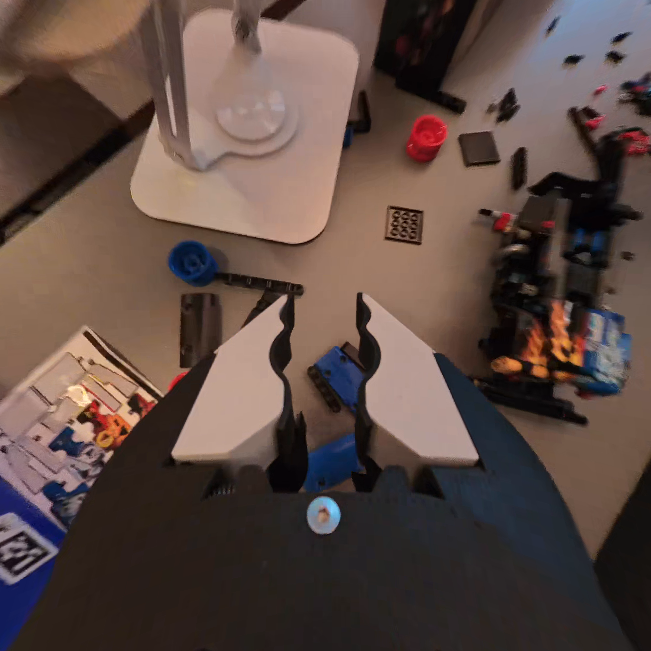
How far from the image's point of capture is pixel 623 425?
21.9cm

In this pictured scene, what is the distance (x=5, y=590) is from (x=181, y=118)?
27.8 cm

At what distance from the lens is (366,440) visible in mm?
72

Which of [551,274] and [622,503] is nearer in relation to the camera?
[551,274]

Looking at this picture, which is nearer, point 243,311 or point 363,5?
point 243,311

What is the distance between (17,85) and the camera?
24.6 centimetres

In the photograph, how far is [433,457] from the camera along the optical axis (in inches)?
2.45

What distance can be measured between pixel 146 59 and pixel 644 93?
444 mm

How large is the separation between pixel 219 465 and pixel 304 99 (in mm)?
312

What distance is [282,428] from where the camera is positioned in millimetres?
71

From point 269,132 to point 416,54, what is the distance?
15.1cm

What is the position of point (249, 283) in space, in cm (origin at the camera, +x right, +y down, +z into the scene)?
(-6.0, -3.3, 21.6)

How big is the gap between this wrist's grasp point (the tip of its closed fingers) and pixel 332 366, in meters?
0.07

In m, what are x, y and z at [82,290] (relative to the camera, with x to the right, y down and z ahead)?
(-0.192, -0.028, 0.216)

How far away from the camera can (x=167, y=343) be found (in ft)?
0.70

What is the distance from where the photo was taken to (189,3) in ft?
0.89

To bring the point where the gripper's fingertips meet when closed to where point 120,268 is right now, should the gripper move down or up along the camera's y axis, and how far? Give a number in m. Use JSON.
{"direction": "up", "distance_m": 0.031}

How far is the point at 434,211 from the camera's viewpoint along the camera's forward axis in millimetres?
246

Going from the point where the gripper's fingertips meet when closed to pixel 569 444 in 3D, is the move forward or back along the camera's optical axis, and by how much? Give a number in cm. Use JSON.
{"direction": "forward", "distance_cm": 6.3}

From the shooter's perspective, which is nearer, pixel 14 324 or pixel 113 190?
pixel 14 324

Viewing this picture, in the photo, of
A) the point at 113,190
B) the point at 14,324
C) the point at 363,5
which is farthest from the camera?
the point at 363,5

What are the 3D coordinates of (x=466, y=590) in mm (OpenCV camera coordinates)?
(21, 40, 41)

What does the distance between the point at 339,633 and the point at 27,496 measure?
0.869 feet

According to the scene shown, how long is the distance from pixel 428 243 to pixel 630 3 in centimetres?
38.4

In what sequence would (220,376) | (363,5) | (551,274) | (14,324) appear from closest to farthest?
(220,376) < (551,274) < (14,324) < (363,5)

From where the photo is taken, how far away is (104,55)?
256 millimetres

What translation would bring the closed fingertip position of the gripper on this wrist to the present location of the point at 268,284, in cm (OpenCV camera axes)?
(-4.6, -1.7, 6.6)
